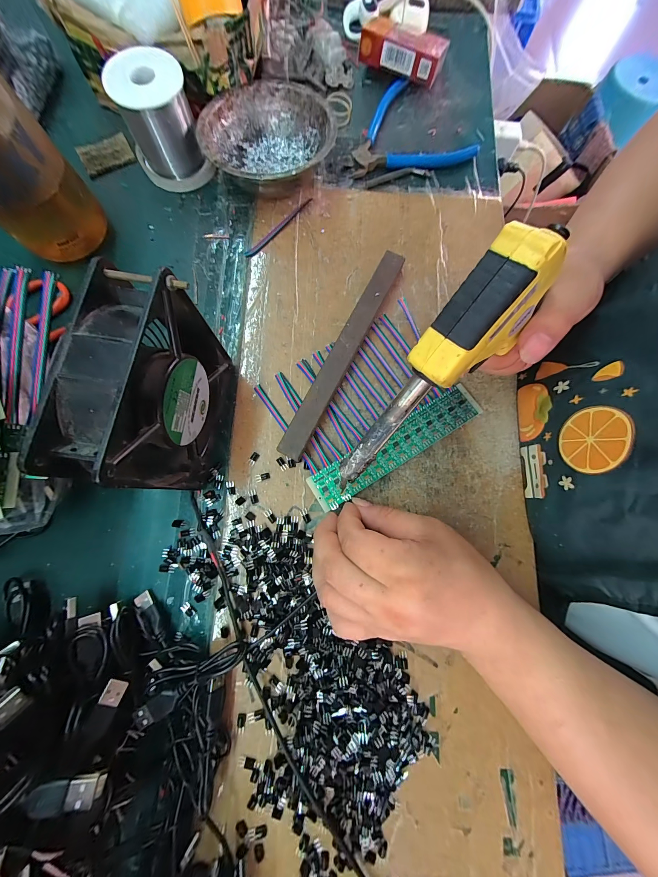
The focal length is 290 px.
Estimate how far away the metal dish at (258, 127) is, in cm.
28.8
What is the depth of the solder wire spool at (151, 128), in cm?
27.7
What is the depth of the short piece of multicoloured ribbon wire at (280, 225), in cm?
29.3
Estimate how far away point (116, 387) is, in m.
0.176
